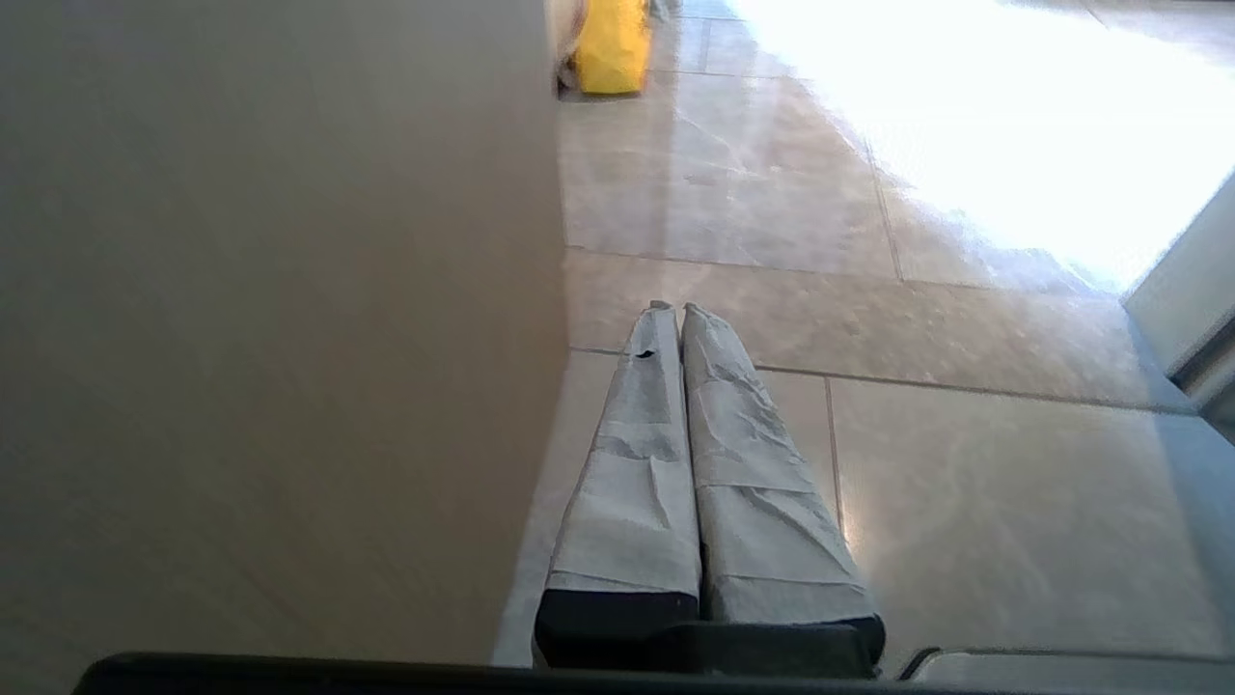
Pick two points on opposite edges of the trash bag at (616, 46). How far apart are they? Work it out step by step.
Physical span ≈ 18.5 cm
Endpoints: (577, 46), (649, 46)
Span in the image = 649 - 577 = 72 px
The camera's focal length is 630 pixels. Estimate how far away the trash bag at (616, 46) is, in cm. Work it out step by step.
Depth = focal length × physical span / span in the image = 630 × 18.5 / 72 = 161.9 cm
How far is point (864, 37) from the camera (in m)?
1.93
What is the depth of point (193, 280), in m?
0.22
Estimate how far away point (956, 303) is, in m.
1.11
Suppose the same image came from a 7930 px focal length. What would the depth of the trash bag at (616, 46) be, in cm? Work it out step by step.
Depth = focal length × physical span / span in the image = 7930 × 18.5 / 72 = 2037.6 cm
